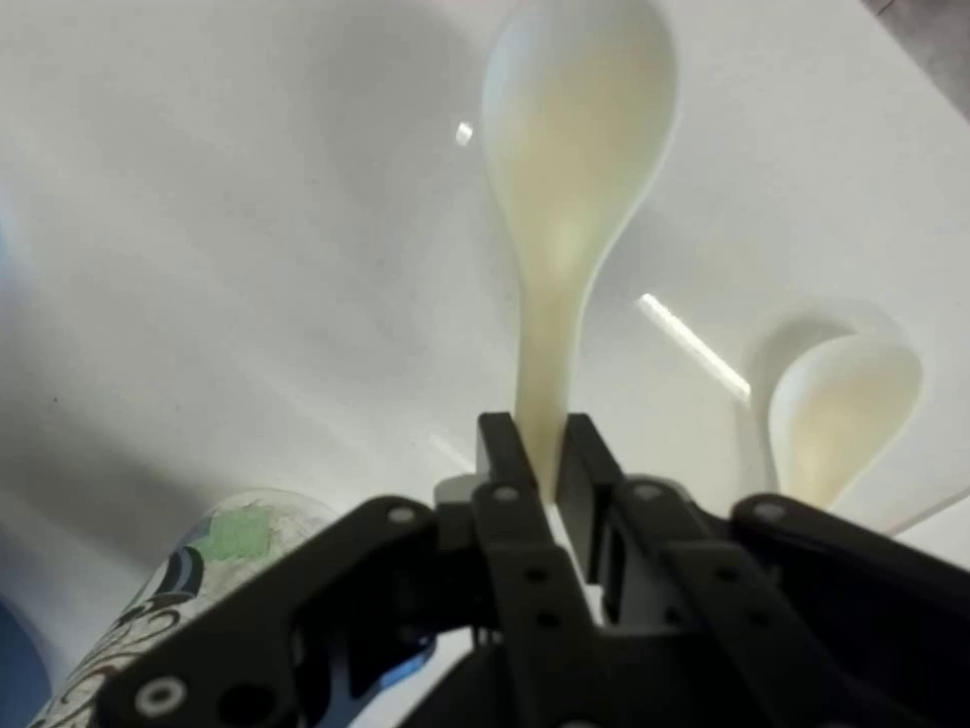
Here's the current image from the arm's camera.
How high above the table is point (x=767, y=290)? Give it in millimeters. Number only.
0

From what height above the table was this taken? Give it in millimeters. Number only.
189

